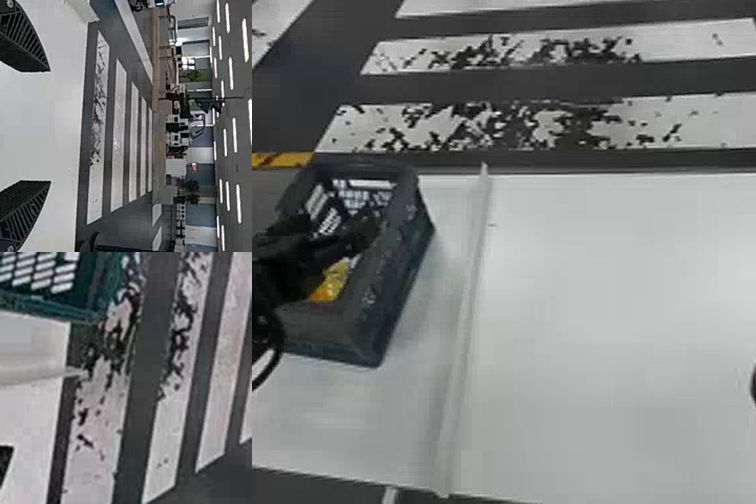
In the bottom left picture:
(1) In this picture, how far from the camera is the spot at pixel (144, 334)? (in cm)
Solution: 226 cm
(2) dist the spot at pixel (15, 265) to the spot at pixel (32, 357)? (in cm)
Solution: 14 cm
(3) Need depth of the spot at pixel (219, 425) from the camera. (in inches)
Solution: 138 in
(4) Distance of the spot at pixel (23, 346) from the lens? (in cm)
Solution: 56 cm
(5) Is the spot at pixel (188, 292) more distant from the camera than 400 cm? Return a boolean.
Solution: false
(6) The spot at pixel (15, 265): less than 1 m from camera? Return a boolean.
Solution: true
